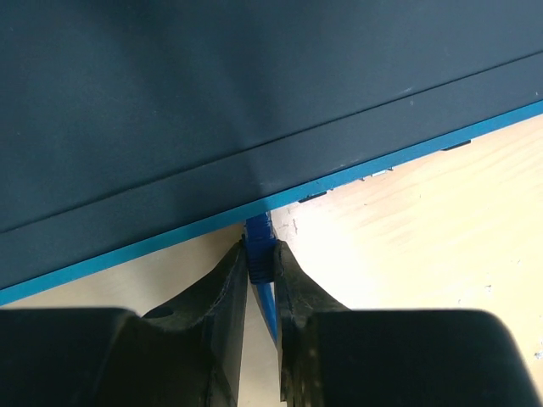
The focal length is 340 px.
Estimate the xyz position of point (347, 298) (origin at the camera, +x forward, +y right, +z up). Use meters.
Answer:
(0.168, 0.037, -0.047)

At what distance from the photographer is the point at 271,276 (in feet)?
0.45

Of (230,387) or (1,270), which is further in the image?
(1,270)

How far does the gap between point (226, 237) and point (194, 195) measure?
0.106 feet

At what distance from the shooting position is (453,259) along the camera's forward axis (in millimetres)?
175

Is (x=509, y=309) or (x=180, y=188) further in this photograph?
(x=509, y=309)

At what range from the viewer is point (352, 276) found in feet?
0.54

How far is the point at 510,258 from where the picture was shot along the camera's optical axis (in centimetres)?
18.2

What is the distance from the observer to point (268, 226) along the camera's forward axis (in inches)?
5.38

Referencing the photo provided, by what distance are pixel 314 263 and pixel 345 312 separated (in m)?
0.13

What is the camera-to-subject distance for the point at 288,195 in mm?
128

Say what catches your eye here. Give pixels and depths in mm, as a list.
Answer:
- blue plug (257, 238): 136 mm

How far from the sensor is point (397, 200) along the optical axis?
0.16 metres

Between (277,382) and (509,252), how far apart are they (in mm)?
143

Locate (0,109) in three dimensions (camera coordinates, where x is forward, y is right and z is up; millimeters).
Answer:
(105, -87, 31)

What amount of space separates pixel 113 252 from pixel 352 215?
10.3 cm

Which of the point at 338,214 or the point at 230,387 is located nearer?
the point at 230,387

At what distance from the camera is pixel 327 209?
0.15 m
